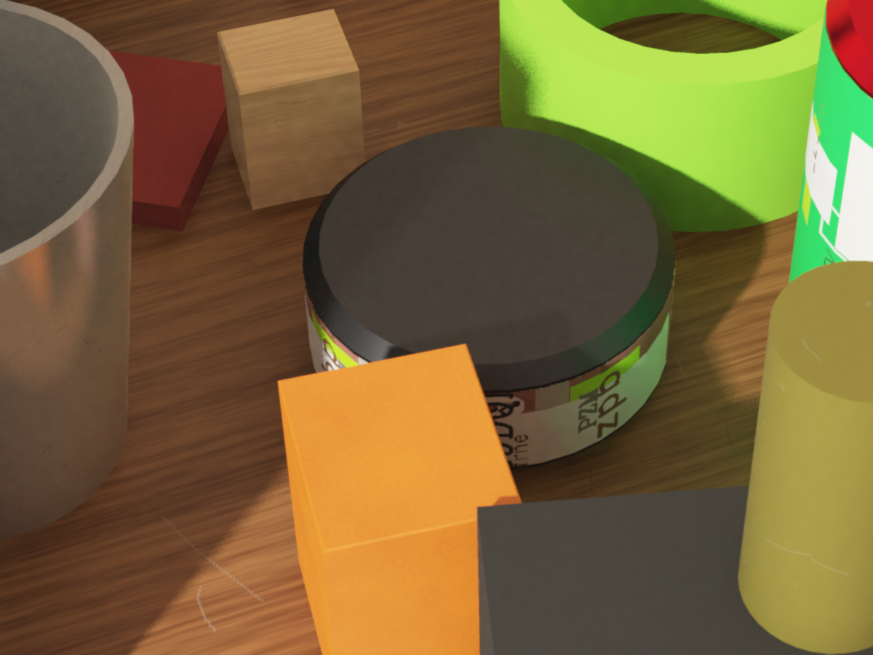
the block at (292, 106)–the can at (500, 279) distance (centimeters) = 8.1
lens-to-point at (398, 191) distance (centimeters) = 50.5
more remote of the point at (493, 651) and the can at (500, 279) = can at (500, 279)
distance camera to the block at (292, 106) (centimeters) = 53.2
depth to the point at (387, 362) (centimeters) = 43.4
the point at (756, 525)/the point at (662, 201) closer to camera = point at (756, 525)
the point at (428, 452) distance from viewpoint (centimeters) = 41.8
